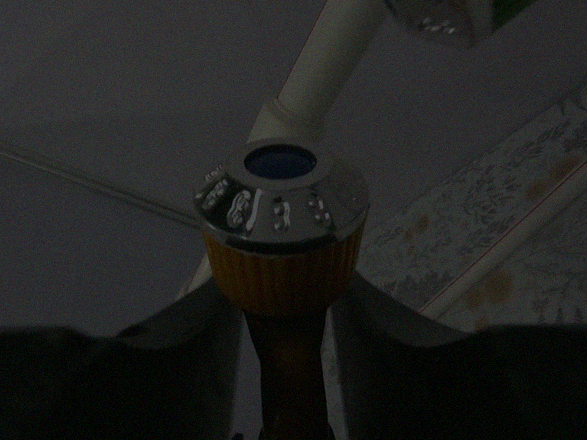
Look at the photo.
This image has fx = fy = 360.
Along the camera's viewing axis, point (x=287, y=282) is 0.08 m out.
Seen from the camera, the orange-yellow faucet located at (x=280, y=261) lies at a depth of 0.08 m.
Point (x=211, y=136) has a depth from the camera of 0.68 m.
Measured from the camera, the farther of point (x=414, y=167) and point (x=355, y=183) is point (x=414, y=167).
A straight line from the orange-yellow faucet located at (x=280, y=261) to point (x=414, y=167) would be 0.63 m long.
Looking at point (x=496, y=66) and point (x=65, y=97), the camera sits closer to point (x=496, y=66).
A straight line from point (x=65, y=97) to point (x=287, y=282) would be 0.75 m long.
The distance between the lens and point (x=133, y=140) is 0.72 m.
